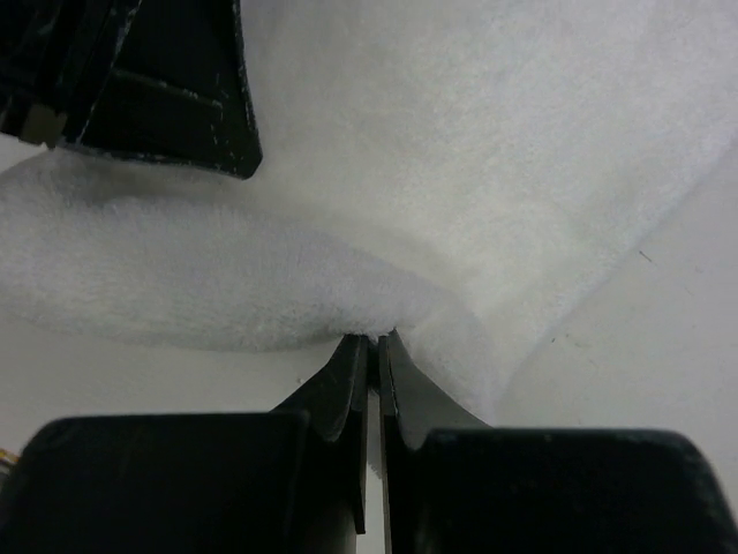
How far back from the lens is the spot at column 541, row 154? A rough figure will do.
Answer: 22 centimeters
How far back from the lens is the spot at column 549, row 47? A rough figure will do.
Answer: 22 centimeters
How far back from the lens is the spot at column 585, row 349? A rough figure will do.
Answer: 25 centimeters
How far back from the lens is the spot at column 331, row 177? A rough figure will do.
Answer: 21 centimeters
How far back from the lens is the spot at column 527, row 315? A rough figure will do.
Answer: 24 centimeters
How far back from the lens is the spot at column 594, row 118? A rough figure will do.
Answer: 22 centimeters
